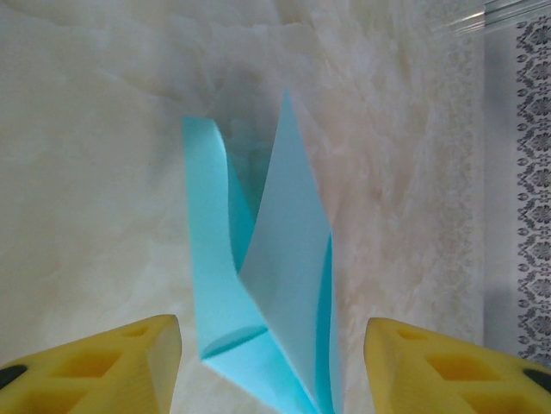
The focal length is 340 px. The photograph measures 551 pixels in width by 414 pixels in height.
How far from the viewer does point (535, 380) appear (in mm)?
61

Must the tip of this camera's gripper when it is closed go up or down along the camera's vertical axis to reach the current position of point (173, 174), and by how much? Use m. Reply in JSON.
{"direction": "up", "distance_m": 0.048}

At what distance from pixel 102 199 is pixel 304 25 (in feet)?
0.494

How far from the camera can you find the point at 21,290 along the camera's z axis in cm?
9.5

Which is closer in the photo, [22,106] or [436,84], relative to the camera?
[22,106]

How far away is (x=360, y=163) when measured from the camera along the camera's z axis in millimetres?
239

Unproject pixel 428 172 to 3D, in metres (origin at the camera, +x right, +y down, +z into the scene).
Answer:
(0.161, -0.037, 0.343)

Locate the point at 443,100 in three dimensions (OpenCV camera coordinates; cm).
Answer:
(19.9, -12.5, 38.5)

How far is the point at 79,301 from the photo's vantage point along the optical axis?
105 mm

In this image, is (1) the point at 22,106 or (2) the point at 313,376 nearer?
(1) the point at 22,106

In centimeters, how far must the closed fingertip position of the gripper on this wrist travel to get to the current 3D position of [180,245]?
5.6

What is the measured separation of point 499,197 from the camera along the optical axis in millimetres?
582

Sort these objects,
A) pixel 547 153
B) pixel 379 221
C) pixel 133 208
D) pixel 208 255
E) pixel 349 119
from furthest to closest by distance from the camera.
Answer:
pixel 547 153 → pixel 379 221 → pixel 349 119 → pixel 208 255 → pixel 133 208

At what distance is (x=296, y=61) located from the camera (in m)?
0.187

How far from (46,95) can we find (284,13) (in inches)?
5.12

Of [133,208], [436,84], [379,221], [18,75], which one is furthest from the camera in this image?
[436,84]

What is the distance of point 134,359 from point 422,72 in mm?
361

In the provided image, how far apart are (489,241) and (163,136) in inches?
24.73

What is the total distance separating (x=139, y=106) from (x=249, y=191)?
0.199ft

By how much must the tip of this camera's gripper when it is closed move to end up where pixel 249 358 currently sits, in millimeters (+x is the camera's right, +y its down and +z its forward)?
(-10, 34, 62)

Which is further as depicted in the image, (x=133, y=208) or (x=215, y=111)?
(x=215, y=111)

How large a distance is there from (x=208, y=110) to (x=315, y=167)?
0.079m

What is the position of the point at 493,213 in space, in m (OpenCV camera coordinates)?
(0.390, 0.006, 0.584)

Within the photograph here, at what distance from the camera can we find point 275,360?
17.0cm

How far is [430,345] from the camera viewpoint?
74 mm

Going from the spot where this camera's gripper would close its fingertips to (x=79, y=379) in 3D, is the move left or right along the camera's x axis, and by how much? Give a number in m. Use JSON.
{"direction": "left", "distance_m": 0.035}

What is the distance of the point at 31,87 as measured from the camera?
0.317 feet
